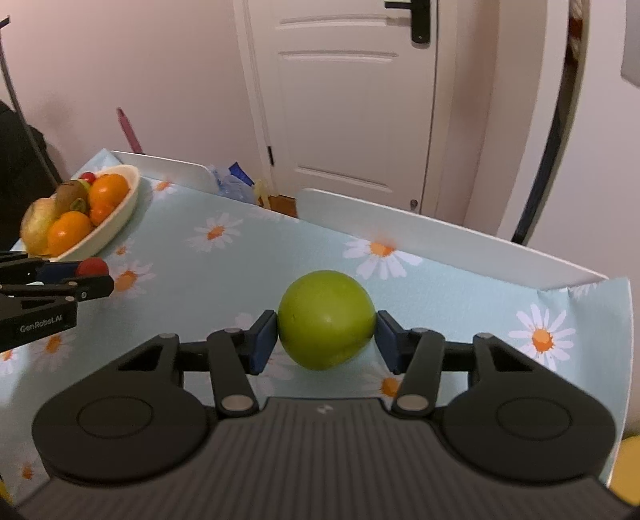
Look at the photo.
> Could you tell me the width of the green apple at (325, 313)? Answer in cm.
4.5 centimeters
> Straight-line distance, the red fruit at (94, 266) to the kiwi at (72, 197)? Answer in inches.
5.1 inches
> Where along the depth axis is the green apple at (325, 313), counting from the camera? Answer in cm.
12.3 centimeters
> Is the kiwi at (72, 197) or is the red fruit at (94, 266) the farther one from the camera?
the kiwi
